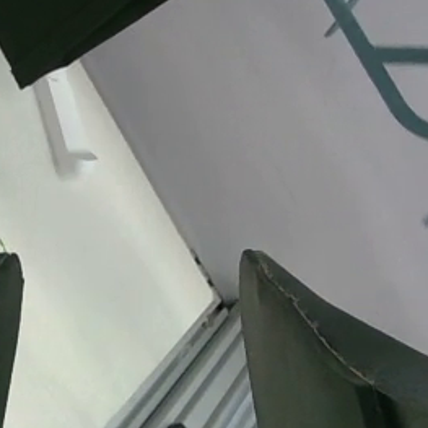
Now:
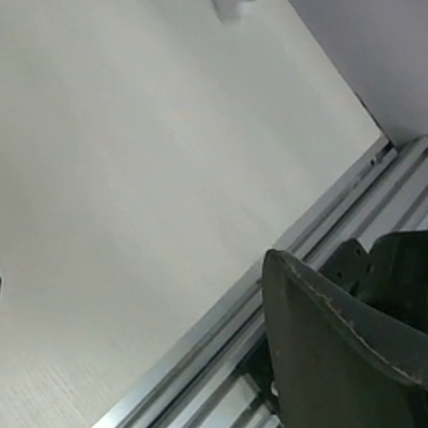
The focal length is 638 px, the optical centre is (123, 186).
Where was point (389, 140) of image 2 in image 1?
[221, 299]
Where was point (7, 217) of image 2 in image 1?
out of view
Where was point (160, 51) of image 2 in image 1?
out of view
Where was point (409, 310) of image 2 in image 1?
out of view
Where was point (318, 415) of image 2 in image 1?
on the gripper
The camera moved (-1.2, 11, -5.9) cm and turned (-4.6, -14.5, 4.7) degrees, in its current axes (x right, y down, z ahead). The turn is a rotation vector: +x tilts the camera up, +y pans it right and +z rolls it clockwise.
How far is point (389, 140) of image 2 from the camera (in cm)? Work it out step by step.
Match in image 1: (221, 299)
Lens distortion: small
Without the rotation = (221, 299) rotated by (4.6, 14.5, -4.7) degrees = (402, 237)
Parallax in y = 237 − 140 = 97 px
Pixels from centre = 237 − 186 = 51 px
Depth = (focal length × move down − pixels from centre × move ahead) ÷ parallax = (638 × 11 − 51 × (-5.9)) ÷ 97 = (7018 − (-300.9)) ÷ 97 = 7318.9 ÷ 97 = 75.5 cm
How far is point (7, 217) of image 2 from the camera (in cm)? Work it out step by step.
Match in image 1: out of view, so can't triangulate
Depth ≈ 47.9 cm
